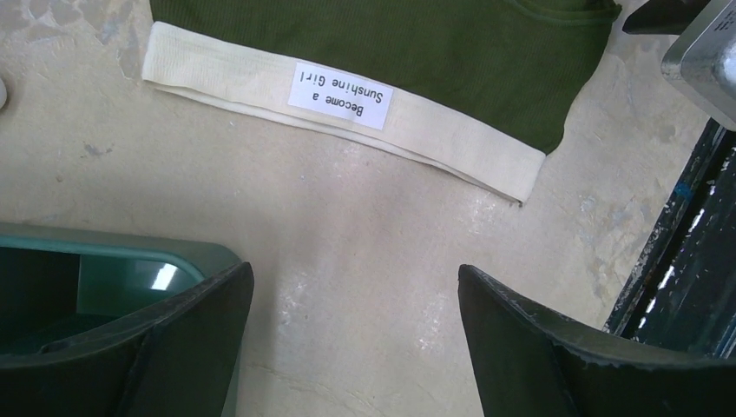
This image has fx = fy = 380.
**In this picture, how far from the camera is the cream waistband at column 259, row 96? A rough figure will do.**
Around 0.25 meters.

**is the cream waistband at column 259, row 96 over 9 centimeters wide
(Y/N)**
N.

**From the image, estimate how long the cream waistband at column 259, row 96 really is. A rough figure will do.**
Around 0.26 meters.

